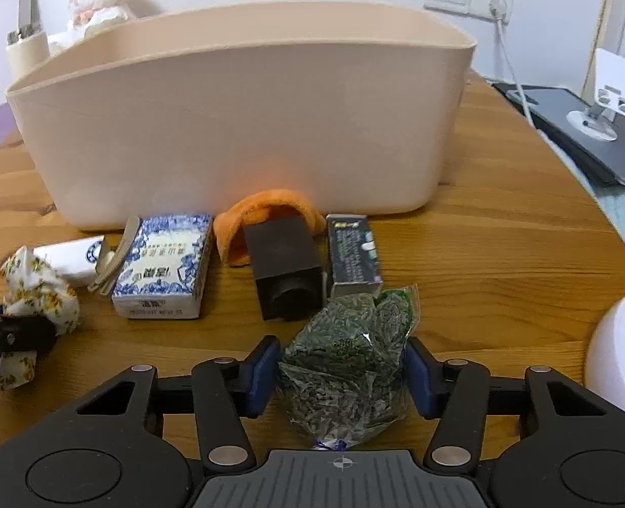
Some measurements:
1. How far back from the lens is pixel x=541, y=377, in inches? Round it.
3 in
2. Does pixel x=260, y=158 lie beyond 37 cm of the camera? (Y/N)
N
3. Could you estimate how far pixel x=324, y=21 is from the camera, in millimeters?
312 mm
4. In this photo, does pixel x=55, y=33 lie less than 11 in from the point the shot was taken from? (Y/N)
N
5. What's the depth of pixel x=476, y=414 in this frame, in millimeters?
68 mm
